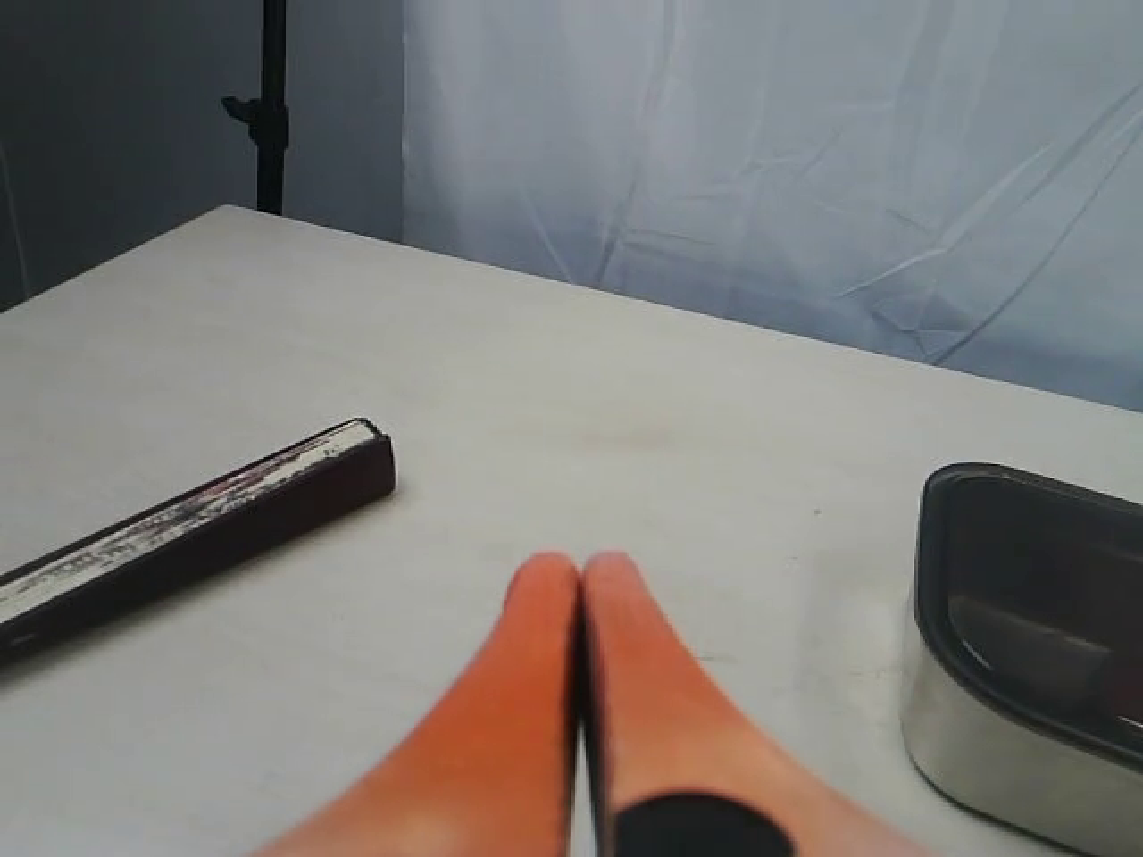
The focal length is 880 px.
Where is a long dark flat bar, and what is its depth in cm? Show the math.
Pixel: (190, 527)
Opposite edges: (171, 500), (206, 578)
Apparent span = sqrt((206 - 171)^2 + (578 - 500)^2) = 85 px
Physical span: about 3.7 cm
Distance from the camera = focal length * physical span / apparent span = 880 * 3.7 / 85 = 38.3 cm
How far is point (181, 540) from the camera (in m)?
0.363
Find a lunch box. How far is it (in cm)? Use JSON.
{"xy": [1002, 741], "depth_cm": 30.0}
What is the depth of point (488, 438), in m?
0.504
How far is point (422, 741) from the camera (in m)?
0.074
